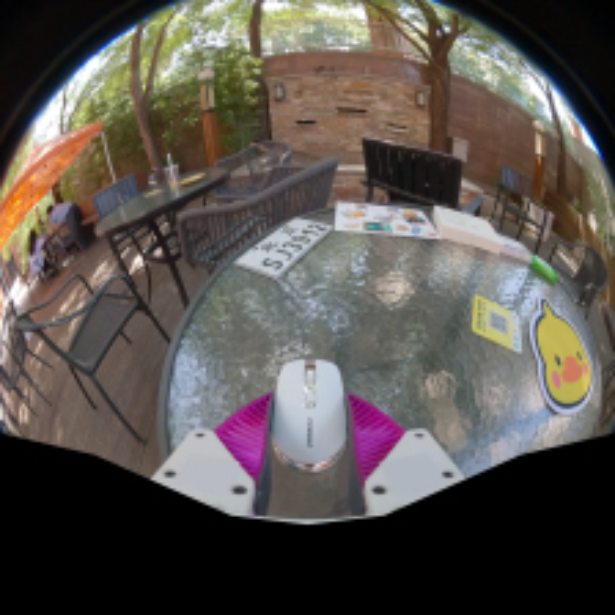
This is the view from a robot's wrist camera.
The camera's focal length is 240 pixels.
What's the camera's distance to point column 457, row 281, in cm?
31.3 cm
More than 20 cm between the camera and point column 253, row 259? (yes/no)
yes
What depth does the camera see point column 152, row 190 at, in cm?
102.5 cm
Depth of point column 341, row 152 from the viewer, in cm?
332.1 cm
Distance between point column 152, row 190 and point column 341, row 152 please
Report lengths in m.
3.293 m
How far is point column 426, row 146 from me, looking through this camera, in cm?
296.2 cm
